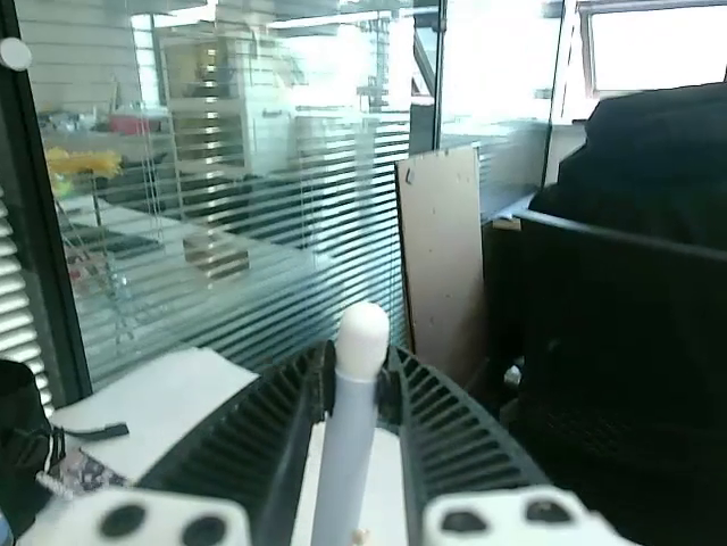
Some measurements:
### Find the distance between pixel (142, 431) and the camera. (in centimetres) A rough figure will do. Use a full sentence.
Pixel (142, 431) is at a depth of 61 cm.

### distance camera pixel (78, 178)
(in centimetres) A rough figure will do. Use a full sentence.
The depth of pixel (78, 178) is 66 cm.

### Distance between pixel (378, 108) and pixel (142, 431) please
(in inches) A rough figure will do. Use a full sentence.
The 3D distance between pixel (378, 108) and pixel (142, 431) comes to 31 in.

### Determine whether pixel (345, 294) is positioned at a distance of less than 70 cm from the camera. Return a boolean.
false

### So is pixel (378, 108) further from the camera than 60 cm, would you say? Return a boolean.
true

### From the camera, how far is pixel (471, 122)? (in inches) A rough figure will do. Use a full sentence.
The estimated depth of pixel (471, 122) from the camera is 54 in.

